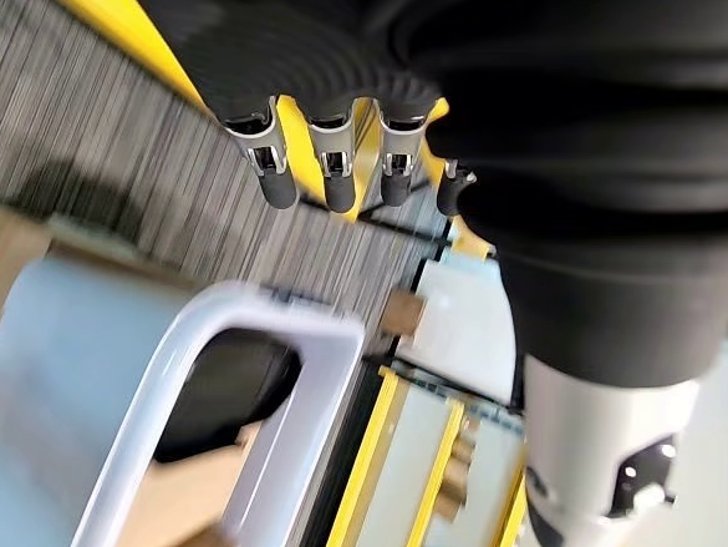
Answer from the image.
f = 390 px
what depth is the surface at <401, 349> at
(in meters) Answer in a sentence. That's 1.67m.
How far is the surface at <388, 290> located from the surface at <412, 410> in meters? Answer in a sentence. The distance is about 0.49m.
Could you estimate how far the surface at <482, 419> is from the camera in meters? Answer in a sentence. It's about 1.42m away.
